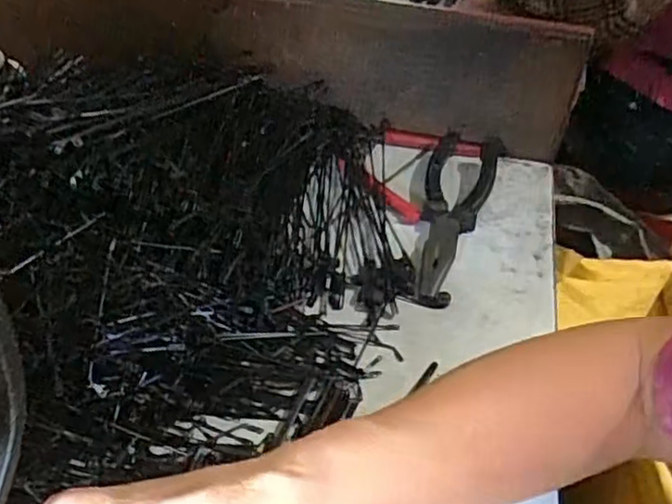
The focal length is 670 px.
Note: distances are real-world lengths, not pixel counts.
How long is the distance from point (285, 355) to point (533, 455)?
0.160 meters

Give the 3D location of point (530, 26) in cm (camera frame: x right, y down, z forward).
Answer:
(14.8, -17.2, 51.1)

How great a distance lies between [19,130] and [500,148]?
0.379 meters

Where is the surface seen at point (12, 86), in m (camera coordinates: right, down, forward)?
(-0.256, -0.131, 0.531)

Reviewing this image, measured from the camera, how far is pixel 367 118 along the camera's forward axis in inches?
23.12

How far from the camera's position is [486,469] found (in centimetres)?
28.8

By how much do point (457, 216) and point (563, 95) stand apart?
151mm

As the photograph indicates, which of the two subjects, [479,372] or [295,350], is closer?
[479,372]

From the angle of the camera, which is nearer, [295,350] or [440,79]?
[295,350]

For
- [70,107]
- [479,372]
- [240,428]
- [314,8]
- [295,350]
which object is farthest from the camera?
[314,8]

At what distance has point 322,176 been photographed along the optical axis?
1.760ft

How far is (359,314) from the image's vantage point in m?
0.434

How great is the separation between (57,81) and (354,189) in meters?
0.252

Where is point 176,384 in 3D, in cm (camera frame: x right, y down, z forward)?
(-8.8, 7.3, 37.1)

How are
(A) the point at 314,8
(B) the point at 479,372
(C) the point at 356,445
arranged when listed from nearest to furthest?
(C) the point at 356,445 < (B) the point at 479,372 < (A) the point at 314,8

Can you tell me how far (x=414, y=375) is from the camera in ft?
1.320

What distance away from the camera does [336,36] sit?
55.2 cm

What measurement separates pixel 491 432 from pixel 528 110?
0.350 metres

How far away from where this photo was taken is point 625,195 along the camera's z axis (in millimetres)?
993

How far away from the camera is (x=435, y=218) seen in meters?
0.503

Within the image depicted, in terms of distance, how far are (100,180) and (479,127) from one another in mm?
317

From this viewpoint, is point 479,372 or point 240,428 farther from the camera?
point 240,428

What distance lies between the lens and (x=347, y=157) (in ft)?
1.806
